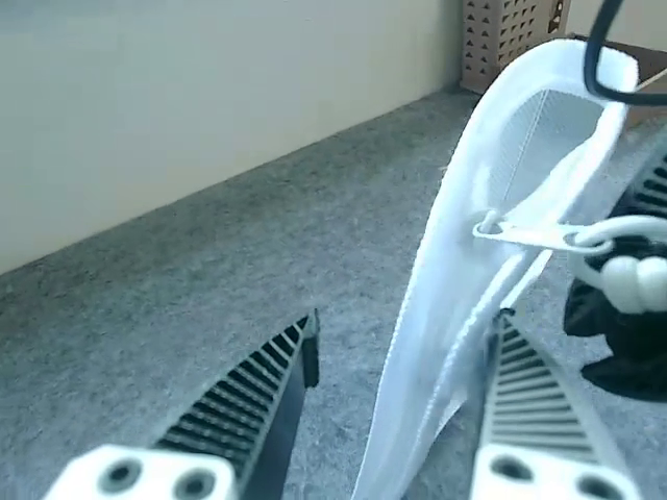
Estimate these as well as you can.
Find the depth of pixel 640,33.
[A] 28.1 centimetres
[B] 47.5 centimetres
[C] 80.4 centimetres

C

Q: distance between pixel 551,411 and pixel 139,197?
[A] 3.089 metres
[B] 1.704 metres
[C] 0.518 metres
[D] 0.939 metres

C

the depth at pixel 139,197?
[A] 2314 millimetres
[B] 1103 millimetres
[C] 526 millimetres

C

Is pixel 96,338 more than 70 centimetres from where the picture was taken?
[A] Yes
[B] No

B

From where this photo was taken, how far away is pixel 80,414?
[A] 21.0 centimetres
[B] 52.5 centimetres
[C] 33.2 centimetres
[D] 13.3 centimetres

C

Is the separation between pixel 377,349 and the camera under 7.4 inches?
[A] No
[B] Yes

A

